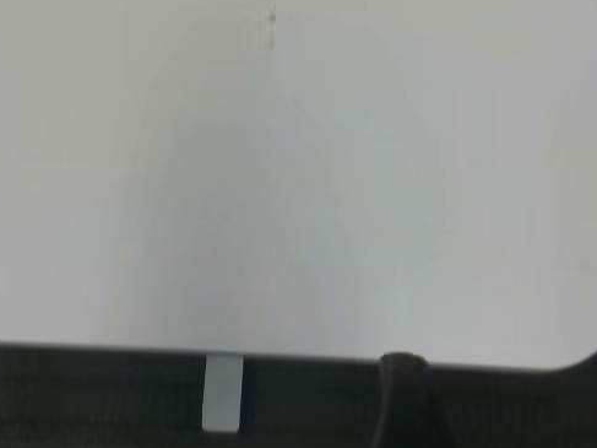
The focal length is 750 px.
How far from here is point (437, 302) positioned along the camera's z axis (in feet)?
1.55

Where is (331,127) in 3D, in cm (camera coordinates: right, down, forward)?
(2.3, -6.6, 51.2)

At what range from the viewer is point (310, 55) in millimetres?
530

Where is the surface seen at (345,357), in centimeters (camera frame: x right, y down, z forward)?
(2.9, 8.3, 46.3)

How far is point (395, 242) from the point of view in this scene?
1.591 feet

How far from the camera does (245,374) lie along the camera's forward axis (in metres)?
1.32

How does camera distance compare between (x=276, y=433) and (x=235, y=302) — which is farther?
(x=276, y=433)

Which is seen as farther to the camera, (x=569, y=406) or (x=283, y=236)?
(x=569, y=406)

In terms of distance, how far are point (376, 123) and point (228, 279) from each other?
14.6 centimetres

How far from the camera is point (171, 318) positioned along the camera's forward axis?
0.47 m

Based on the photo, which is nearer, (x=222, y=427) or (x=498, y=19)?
(x=498, y=19)

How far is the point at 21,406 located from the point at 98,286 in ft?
3.11

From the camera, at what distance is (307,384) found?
1309 mm

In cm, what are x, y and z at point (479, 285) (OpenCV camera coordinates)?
(11.4, 3.9, 47.5)

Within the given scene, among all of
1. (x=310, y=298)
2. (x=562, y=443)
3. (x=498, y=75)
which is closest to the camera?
(x=310, y=298)

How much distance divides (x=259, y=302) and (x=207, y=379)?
2.824ft

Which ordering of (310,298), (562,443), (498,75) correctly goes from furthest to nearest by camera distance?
(562,443), (498,75), (310,298)

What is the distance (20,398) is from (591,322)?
3.644ft

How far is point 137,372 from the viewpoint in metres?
1.32

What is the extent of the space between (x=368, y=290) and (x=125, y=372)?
94.6 cm

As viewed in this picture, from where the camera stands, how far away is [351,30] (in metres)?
0.54

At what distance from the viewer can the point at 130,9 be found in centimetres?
54.6

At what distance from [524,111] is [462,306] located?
14.2 centimetres
